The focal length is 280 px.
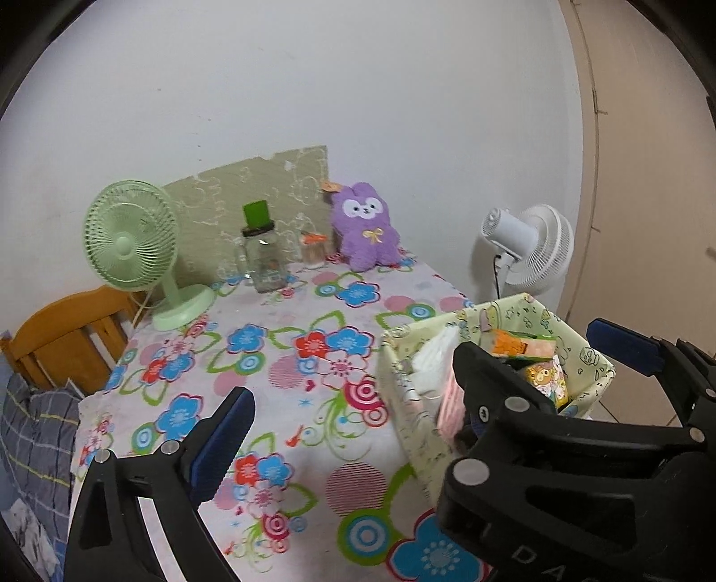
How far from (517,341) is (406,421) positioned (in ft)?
0.431

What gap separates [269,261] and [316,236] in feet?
0.407

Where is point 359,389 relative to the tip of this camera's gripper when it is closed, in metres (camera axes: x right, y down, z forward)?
(-0.002, 0.058, 0.198)

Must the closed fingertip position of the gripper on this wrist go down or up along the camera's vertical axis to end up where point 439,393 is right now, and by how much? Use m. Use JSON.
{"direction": "down", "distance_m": 0.038}

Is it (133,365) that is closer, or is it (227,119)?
(133,365)

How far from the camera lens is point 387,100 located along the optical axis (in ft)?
1.770

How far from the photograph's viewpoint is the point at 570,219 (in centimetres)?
89.2

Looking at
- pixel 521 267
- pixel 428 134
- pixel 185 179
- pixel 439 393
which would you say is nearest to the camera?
pixel 439 393

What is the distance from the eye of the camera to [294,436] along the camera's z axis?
27.7cm

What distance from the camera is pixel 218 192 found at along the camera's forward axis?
54.3 centimetres

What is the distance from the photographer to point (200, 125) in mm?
441

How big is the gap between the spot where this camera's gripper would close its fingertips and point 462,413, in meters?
0.149

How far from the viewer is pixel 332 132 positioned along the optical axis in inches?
21.79

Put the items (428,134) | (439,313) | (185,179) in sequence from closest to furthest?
1. (439,313)
2. (185,179)
3. (428,134)

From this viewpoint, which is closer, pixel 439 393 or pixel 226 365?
pixel 439 393

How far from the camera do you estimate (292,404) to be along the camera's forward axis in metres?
0.316

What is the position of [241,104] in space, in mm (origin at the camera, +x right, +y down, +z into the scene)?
(-272, -476, 449)

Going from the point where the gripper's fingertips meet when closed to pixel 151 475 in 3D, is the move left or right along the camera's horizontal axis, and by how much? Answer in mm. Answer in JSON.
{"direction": "left", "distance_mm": 62}

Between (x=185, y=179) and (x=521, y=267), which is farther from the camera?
(x=521, y=267)

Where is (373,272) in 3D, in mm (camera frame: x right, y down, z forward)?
(28, -86, 588)

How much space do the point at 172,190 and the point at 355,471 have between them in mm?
681

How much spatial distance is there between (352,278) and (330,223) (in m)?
0.195

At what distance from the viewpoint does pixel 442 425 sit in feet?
0.707

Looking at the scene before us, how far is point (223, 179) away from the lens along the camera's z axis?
0.532 meters

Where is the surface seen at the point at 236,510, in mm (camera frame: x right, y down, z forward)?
(-123, 195, 200)

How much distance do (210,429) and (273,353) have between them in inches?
12.93

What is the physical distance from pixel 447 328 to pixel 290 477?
0.715 ft
